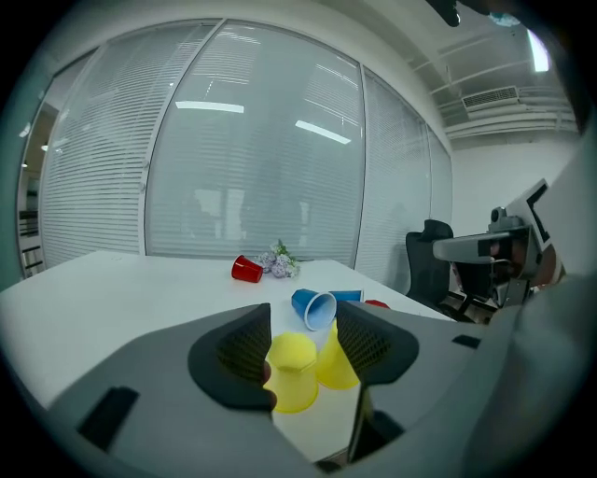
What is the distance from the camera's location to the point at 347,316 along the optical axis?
83 mm

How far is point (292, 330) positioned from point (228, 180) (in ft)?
1.85

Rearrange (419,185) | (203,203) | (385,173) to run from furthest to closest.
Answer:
(419,185)
(385,173)
(203,203)

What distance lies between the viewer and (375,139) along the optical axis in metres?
0.78

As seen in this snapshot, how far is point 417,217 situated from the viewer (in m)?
1.09

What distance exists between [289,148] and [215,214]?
0.44m

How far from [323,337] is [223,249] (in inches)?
20.03

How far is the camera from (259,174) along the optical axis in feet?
1.85

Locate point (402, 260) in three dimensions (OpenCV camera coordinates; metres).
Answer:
(0.911, 0.230, 1.076)

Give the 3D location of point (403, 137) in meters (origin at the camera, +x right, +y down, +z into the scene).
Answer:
(0.906, -0.847, 0.917)

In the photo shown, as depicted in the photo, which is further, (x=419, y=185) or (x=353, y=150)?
(x=419, y=185)

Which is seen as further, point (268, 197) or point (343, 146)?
point (343, 146)

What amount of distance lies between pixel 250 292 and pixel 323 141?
0.75m

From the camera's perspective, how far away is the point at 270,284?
402 mm

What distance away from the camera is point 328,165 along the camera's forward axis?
67.9 centimetres

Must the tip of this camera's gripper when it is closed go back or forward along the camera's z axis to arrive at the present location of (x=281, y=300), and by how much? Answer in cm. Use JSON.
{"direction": "forward", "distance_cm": 21.6}

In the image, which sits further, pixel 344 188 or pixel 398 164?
pixel 398 164

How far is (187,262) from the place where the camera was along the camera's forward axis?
17.10 inches

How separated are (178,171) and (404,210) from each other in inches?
57.04

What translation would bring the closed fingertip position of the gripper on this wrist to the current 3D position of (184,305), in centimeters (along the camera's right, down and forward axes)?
(-24.9, 9.5, 12.0)

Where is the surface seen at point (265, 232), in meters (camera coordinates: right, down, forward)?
(-0.149, -0.009, 0.612)

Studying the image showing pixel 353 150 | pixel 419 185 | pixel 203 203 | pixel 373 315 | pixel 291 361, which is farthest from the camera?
pixel 419 185

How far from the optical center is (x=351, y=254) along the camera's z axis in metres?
0.82

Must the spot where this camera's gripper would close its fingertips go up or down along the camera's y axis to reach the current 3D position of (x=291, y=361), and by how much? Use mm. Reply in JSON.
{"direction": "down", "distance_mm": 66}

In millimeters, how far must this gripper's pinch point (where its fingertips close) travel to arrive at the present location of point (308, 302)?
134

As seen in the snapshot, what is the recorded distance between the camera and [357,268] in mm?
847

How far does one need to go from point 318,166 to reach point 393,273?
1.03m
